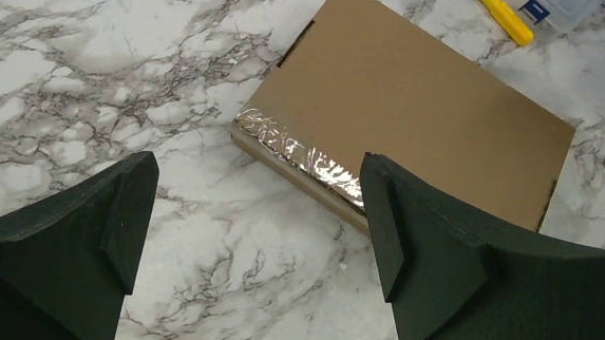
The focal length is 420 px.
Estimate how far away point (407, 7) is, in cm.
47.9
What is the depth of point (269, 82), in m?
0.35
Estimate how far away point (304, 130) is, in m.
0.34
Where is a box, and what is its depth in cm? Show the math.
Location: (365, 82)
Edge pixels: (281, 59), (539, 225)
Size in the image = √((539 − 281)² + (225 − 59)²) = 307 px
Physical size ≈ 25.8 cm
Distance from the camera = focal length × physical size / size in the image = 420 × 25.8 / 307 = 35.3 cm
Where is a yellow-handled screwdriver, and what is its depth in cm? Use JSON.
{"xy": [499, 8], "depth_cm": 48.0}
